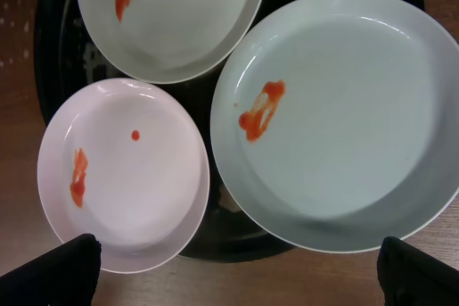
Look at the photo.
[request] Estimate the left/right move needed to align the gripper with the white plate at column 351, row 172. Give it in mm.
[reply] right 90
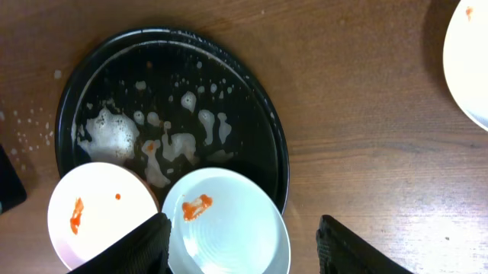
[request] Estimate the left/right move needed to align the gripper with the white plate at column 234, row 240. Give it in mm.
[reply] left 11
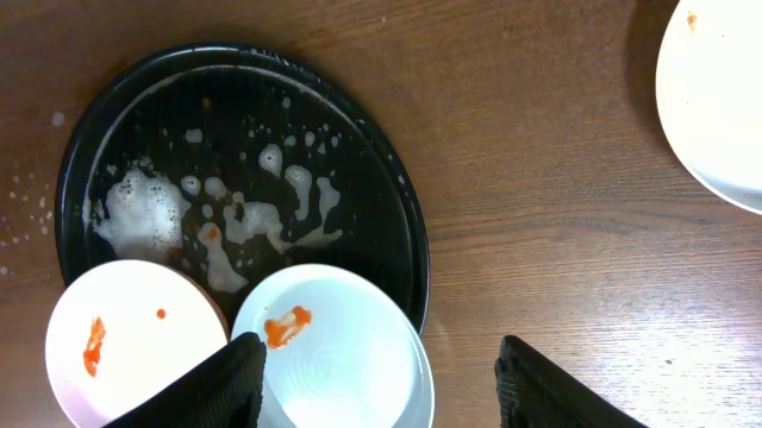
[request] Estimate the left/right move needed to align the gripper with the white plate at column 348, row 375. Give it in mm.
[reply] left 26
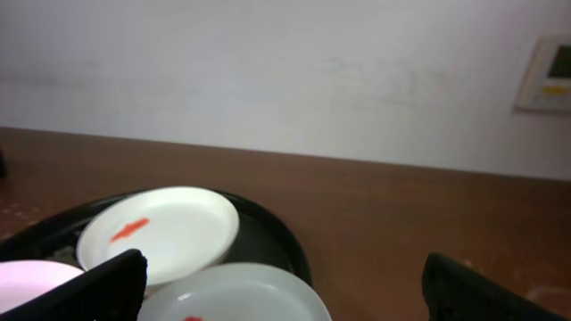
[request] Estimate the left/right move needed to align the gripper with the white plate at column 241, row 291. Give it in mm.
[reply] left 43
